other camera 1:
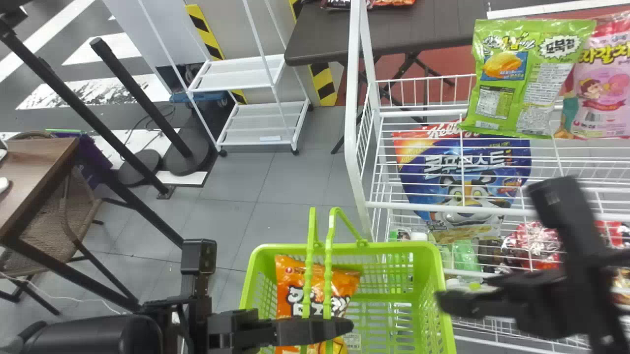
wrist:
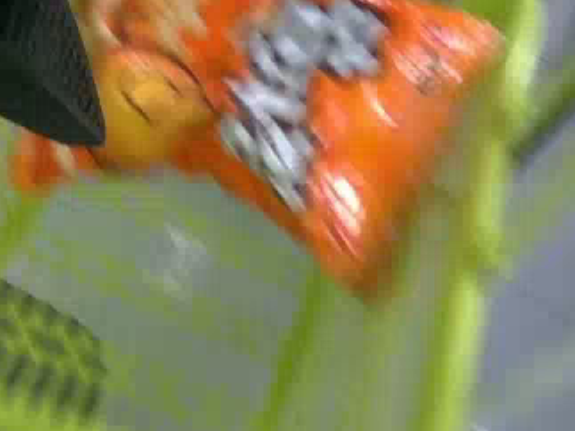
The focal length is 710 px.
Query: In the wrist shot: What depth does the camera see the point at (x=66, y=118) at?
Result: Approx. 163 mm
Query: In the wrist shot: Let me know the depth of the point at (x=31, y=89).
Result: Approx. 151 mm
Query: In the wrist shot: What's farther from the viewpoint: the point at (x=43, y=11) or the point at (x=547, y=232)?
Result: The point at (x=547, y=232)
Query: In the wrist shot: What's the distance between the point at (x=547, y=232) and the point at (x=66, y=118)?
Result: Approx. 1676 mm
